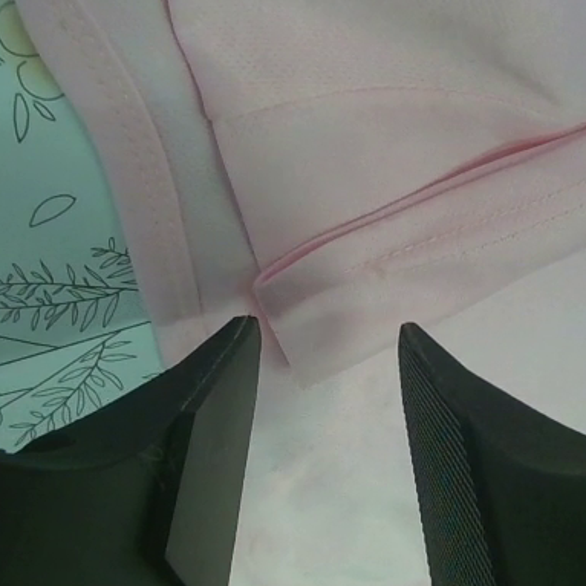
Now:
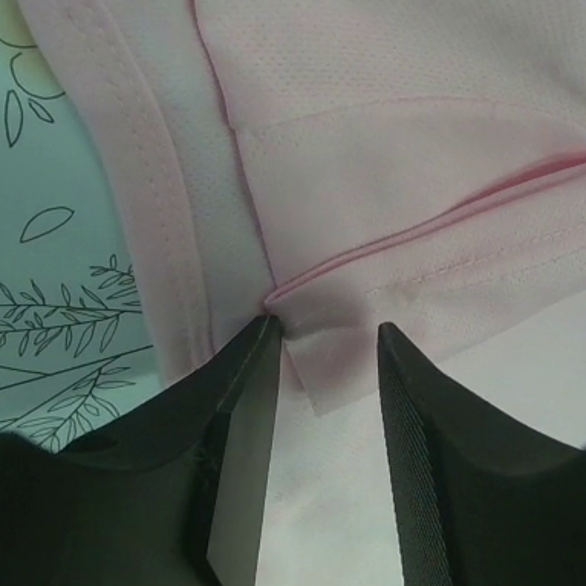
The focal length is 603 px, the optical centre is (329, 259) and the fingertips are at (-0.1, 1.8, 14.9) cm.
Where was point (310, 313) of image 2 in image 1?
[292, 293]
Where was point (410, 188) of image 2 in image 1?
[378, 172]
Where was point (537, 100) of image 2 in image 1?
[487, 88]
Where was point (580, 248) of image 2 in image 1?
[536, 224]
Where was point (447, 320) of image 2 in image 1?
[419, 294]
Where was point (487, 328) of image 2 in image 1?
[458, 301]
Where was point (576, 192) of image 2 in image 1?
[529, 171]
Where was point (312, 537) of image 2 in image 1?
[309, 509]
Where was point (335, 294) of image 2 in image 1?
[315, 273]
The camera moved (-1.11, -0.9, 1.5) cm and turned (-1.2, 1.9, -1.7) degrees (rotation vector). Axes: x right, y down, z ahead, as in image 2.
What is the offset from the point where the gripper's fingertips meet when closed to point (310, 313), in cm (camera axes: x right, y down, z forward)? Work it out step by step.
Same point in image 1: (292, 293)
Lens distortion: small
Corrected for the turn = (292, 293) rotated by (1.2, -1.9, 1.7) degrees = (271, 279)
Shift in x = 271 − 310 = -39 px
Pixels from centre = 271 − 329 = -58 px
Depth = (focal length × move right − pixels from centre × move ahead) ÷ shift = (603 × (-1.11) − (-58) × 1.5) ÷ (-39) = (-669.33 − (-87)) ÷ (-39) = -582.33 ÷ (-39) = 14.9 cm
Right of the camera = (x − centre x) × depth ÷ focal length = (310 − 329) × 14.9 ÷ 603 = -0.5 cm
Down from the camera = (y − centre y) × depth ÷ focal length = (313 − 259) × 14.9 ÷ 603 = 1.3 cm
From the fingertips = (right, down, depth) − fingertips = (-0.5, 1.3, 14.9) − (-0.1, 1.8, 14.9) = (-0.4, -0.5, 0.0) cm
Would the fingertips close on that exact spot? yes
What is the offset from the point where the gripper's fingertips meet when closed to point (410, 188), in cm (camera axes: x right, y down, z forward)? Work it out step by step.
Same point in image 1: (378, 172)
Lens distortion: small
Corrected for the turn = (378, 172) rotated by (1.2, -1.9, 1.7) degrees = (361, 160)
Shift in x = 361 − 410 = -49 px
Pixels from centre = 361 − 329 = 32 px
Depth = (focal length × move right − pixels from centre × move ahead) ÷ shift = (603 × (-1.11) − 32 × 1.5) ÷ (-49) = (-669.33 − 48) ÷ (-49) = -717.33 ÷ (-49) = 14.6 cm
Right of the camera = (x − centre x) × depth ÷ focal length = (410 − 329) × 14.6 ÷ 603 = 2.0 cm
Down from the camera = (y − centre y) × depth ÷ focal length = (188 − 259) × 14.6 ÷ 603 = -1.7 cm
From the fingertips = (right, down, depth) − fingertips = (2.0, -1.7, 14.6) − (-0.1, 1.8, 14.9) = (2.1, -3.5, -0.3) cm
Would the fingertips close on that exact spot? no
